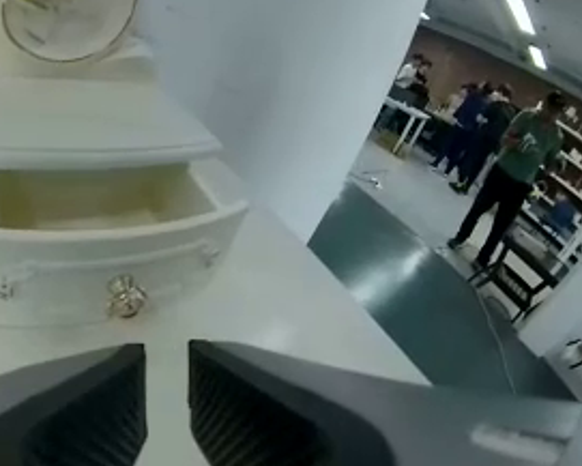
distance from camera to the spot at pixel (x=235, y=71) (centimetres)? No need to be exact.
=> 39 centimetres
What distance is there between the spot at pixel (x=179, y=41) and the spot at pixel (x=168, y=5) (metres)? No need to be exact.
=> 0.04 metres
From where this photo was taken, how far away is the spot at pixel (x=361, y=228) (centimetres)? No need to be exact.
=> 264 centimetres
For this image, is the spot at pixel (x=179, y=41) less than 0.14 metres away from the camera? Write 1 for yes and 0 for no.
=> 0
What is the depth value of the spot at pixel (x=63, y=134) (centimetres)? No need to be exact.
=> 16 centimetres
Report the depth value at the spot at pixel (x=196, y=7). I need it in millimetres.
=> 299 millimetres
